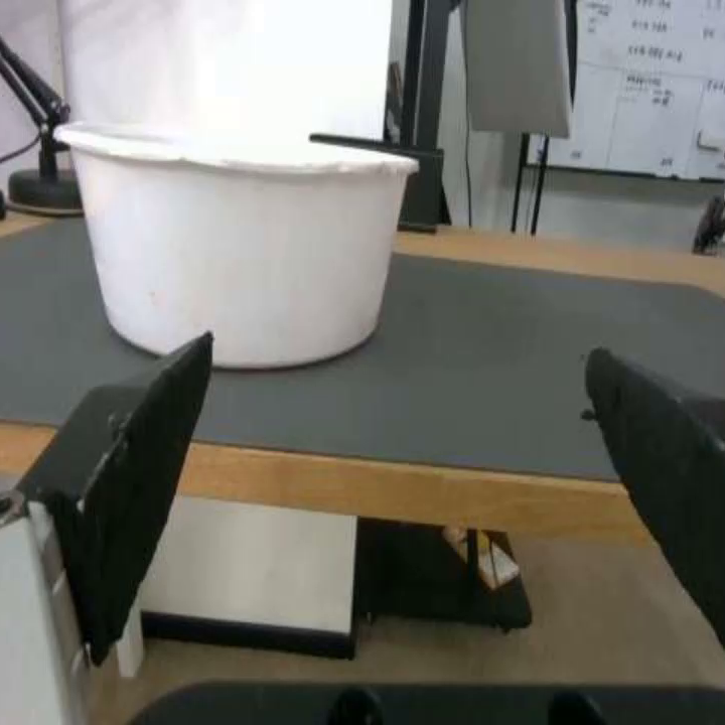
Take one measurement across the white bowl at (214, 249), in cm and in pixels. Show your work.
Physical size ≈ 18.5 cm
Endpoints: (91, 238), (387, 265)
Apparent size = √((387 - 91)² + (265 - 238)²) = 297 px
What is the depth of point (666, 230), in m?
2.942
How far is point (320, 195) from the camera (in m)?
0.266
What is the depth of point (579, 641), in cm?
122.8
